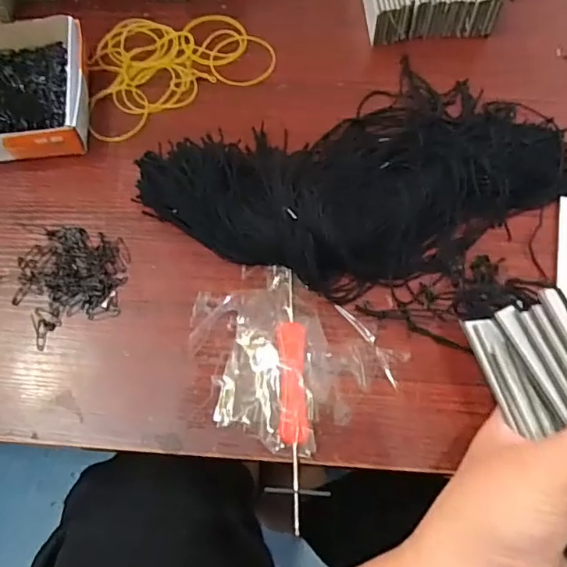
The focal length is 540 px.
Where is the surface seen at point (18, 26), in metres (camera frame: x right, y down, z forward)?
(-0.191, -0.185, 0.370)

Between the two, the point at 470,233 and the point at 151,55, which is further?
the point at 151,55

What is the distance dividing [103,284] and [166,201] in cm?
6.4

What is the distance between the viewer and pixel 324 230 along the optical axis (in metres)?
0.301

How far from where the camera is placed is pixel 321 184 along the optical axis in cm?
32.9

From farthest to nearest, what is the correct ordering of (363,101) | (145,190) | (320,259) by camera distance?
(363,101), (145,190), (320,259)

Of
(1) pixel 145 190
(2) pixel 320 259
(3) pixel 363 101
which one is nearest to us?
(2) pixel 320 259

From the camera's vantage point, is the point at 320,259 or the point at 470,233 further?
the point at 470,233

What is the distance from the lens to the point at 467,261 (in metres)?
0.335

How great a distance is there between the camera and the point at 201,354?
0.307 meters

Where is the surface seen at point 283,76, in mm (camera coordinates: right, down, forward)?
(-1, -153, 395)

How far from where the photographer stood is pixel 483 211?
338 millimetres

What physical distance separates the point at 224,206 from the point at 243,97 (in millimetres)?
114

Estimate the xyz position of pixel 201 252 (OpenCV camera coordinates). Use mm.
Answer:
(-52, -19, 334)

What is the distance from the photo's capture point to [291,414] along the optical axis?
292 mm

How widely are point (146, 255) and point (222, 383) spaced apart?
0.313ft

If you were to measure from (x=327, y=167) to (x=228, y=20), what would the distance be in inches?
6.41

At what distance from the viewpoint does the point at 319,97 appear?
0.387m

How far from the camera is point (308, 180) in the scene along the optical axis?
33.2cm

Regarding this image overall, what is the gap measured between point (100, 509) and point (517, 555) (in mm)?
244

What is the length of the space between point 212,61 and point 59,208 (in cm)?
15.9

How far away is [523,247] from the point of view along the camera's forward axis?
33.9cm
